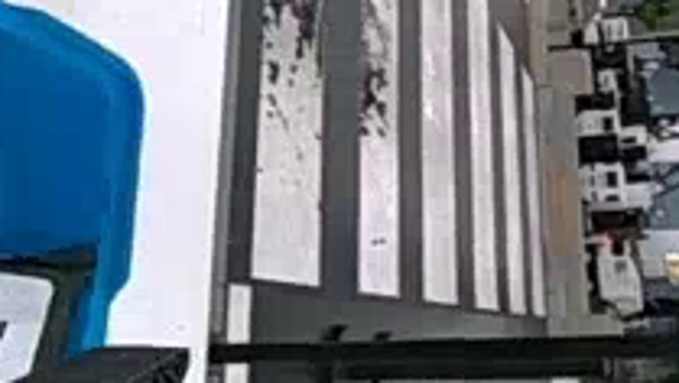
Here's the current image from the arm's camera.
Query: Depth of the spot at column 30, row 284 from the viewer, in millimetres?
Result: approximately 348 millimetres
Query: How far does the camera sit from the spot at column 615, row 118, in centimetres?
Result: approximately 805.7 centimetres
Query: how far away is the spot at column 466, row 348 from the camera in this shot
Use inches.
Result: approximately 57.9 inches
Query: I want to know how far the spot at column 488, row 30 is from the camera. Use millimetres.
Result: approximately 4940 millimetres
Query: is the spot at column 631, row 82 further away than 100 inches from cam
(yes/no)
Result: yes
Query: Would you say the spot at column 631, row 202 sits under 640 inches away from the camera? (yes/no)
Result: yes
